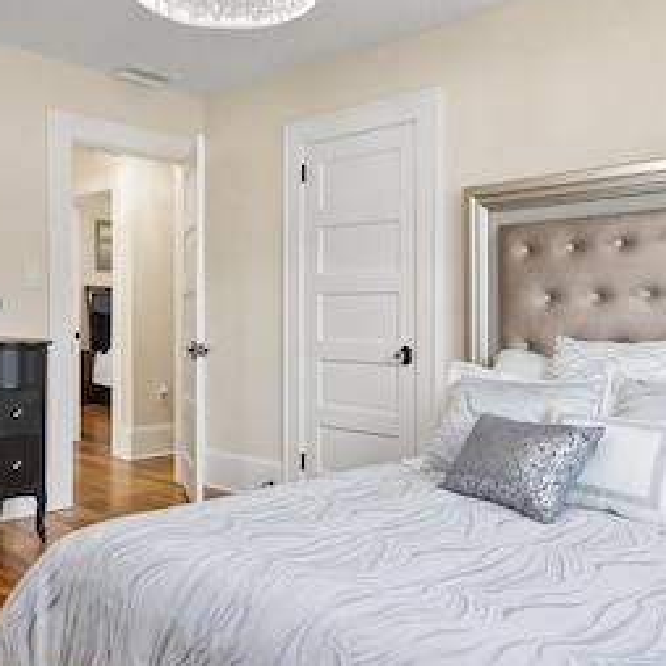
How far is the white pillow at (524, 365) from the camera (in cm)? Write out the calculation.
Endpoints: (493, 360), (549, 367)
Real span ≈ 21.6 cm
Apparent span = √((549 − 493)² + (367 − 360)²) = 56 px
Focal length ≈ 800 px
Distance from the camera = focal length × real span / apparent span = 800 × 21.6 / 56 = 308.6 cm
